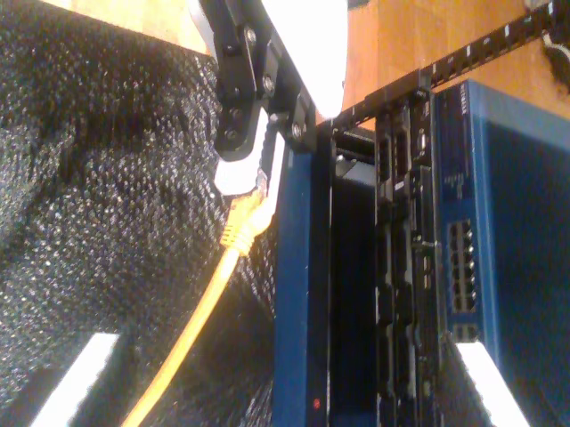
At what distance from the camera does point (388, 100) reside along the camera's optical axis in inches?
24.32

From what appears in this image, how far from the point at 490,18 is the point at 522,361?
2.084m

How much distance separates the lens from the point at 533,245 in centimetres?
56.5

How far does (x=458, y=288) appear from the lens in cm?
52.8

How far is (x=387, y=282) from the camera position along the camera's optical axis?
58.9 cm

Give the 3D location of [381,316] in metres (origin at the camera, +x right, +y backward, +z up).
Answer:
(0.097, -0.588, -0.113)

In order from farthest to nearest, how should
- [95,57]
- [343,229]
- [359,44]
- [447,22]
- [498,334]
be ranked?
[447,22] → [359,44] → [343,229] → [95,57] → [498,334]

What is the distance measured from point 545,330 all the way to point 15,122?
0.550 metres

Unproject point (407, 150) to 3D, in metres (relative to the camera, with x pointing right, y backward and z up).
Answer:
(0.126, -0.589, 0.066)

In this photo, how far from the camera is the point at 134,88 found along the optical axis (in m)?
0.570

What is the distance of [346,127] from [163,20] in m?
0.276

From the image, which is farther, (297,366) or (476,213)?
(297,366)

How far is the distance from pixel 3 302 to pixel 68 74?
0.736 ft

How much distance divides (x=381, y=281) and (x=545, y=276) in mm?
167

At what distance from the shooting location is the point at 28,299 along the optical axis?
1.597 feet

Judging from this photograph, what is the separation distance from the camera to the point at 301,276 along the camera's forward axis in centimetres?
69.0

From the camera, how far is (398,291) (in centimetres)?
57.5

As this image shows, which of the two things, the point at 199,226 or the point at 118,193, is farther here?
the point at 199,226

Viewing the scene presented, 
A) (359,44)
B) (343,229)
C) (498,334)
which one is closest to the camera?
(498,334)

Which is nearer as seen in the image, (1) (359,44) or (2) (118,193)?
(2) (118,193)

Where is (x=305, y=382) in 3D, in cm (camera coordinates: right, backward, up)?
(1.7, -66.0, -20.7)

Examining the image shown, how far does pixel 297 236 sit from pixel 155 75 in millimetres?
264

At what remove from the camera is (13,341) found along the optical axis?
47.4 centimetres
